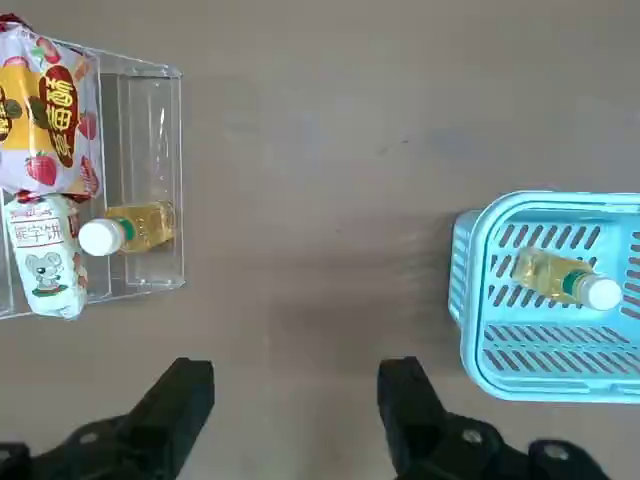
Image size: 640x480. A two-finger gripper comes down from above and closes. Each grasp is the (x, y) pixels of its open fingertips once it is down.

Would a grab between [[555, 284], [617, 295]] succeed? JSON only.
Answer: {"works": true}

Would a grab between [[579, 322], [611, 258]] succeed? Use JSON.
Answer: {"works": true}

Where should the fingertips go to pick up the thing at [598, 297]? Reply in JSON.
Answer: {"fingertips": [[572, 310], [596, 262]]}

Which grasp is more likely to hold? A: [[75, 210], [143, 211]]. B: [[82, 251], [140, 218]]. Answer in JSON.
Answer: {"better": "B", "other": "slips"}

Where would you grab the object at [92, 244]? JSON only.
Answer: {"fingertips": [[108, 204], [127, 261]]}

